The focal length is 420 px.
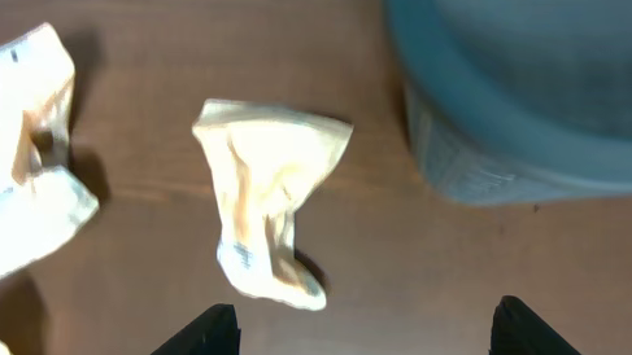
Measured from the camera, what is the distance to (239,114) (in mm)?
412

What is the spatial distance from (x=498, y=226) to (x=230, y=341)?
34.5cm

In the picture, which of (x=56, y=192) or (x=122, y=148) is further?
(x=122, y=148)

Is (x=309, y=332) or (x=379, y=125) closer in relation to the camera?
(x=309, y=332)

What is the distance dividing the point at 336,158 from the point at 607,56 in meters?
0.273

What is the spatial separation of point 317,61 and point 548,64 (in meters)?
0.225

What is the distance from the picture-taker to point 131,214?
0.418m

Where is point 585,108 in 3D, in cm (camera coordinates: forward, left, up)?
(36.9, -24.6, 6.3)

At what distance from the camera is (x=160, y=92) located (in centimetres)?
44.9

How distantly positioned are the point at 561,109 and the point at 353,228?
21.9 cm

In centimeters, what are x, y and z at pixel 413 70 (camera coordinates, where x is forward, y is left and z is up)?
(13.1, -3.1, 3.4)

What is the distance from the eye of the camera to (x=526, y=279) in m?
0.369

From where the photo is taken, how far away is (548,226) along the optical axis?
1.242 feet

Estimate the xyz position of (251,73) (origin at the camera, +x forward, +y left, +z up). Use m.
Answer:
(0.445, 0.067, 0.109)

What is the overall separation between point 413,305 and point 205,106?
0.281 meters

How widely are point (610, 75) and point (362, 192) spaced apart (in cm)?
25.4

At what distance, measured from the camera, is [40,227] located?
1.232 feet

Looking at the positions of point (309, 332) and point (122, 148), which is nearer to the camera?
point (309, 332)

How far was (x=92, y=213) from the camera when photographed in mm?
421

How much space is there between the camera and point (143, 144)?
43.5 centimetres

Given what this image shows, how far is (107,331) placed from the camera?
0.392 metres
